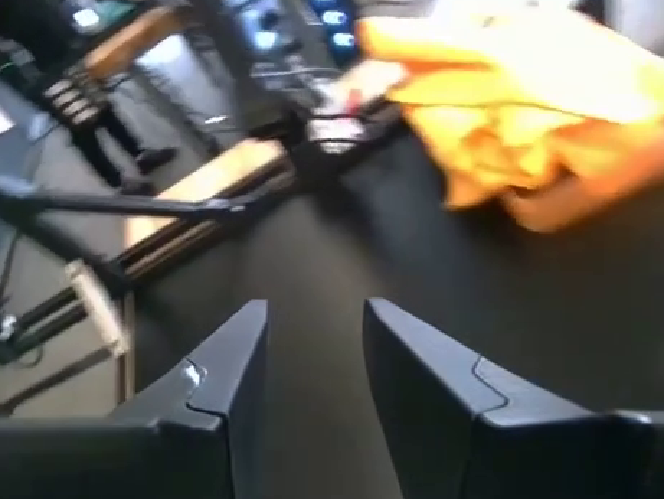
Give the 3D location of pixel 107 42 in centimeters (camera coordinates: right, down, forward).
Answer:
(-77.6, -71.5, 153.2)

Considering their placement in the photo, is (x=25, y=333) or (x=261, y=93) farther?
(x=25, y=333)

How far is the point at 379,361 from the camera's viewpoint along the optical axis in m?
0.10

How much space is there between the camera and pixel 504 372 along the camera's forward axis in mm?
75

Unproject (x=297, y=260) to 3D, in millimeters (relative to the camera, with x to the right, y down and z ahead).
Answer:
(-47, 14, 623)

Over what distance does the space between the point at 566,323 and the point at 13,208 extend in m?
0.65

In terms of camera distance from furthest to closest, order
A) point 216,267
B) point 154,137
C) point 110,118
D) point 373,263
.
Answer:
point 154,137, point 110,118, point 216,267, point 373,263

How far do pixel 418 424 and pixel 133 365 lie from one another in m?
0.65

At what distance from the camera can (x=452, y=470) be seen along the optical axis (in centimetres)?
6.9

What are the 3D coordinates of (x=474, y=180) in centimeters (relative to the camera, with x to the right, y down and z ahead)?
(14.2, -6.9, 49.0)

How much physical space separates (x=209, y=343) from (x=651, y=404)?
1.386 ft

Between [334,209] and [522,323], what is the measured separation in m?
0.28

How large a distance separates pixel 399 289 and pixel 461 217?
11.1 cm

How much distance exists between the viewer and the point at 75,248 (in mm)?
649

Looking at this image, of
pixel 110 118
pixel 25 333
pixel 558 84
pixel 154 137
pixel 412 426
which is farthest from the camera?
pixel 154 137

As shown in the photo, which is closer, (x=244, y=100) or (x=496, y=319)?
(x=496, y=319)

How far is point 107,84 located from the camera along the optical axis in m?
1.63

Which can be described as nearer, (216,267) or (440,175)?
(440,175)

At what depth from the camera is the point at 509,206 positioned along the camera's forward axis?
53.4 centimetres

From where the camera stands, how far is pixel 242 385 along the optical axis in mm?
65

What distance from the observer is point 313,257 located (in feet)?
2.02

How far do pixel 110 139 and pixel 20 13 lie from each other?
57.7 centimetres

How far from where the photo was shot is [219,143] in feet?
6.16
